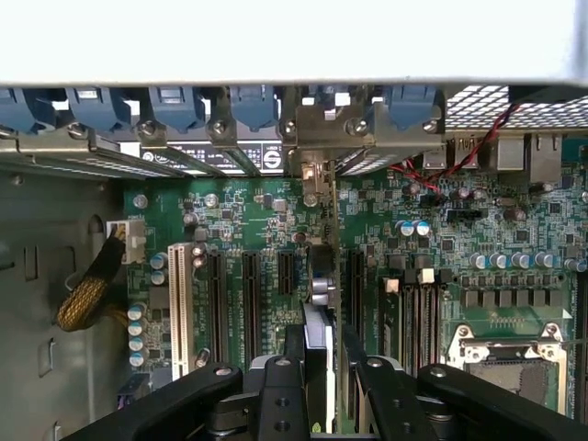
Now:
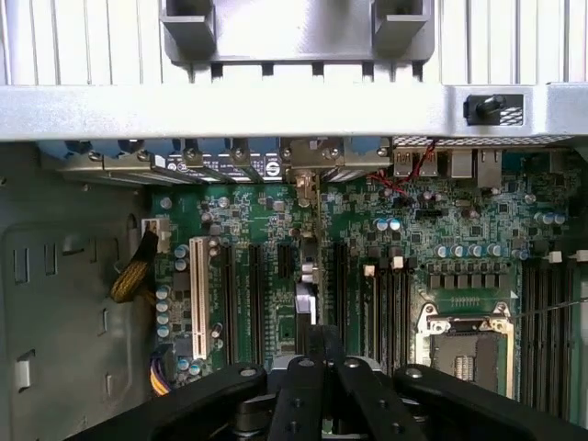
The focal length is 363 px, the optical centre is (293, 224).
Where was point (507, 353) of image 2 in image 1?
[558, 385]
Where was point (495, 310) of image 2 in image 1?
[544, 334]
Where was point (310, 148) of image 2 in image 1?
[324, 119]
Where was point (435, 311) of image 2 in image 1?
[470, 335]
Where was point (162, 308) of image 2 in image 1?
[134, 331]
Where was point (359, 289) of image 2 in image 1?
[378, 308]
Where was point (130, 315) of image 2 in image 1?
[93, 339]
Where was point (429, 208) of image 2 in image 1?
[464, 207]
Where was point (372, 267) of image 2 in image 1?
[396, 282]
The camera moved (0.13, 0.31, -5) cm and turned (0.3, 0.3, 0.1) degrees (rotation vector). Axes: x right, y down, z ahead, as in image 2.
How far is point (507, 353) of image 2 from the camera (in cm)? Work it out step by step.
Match in image 1: (558, 385)
Lens distortion: small
Corrected for the turn = (558, 385) rotated by (-0.3, -0.3, -0.1) degrees = (556, 386)
Disparity in x = 556 - 507 = 49 px
Pixels from centre = 556 - 293 = 263 px
Depth = (focal length * move right - pixels from centre * move ahead) / disparity = (363 * 0.13 - 263 * (-5)) / 49 = (47.19 - (-1315)) / 49 = 1362.19 / 49 = 27.8 cm
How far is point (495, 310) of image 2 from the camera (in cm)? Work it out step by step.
Match in image 1: (544, 334)
Lens distortion: small
Corrected for the turn = (544, 334) rotated by (-0.3, -0.3, -0.1) degrees = (542, 335)
Disparity in x = 542 - 495 = 47 px
Pixels from centre = 542 - 293 = 249 px
Depth = (focal length * move right - pixels from centre * move ahead) / disparity = (363 * 0.13 - 249 * (-5)) / 47 = (47.19 - (-1245)) / 47 = 1292.19 / 47 = 27.5 cm
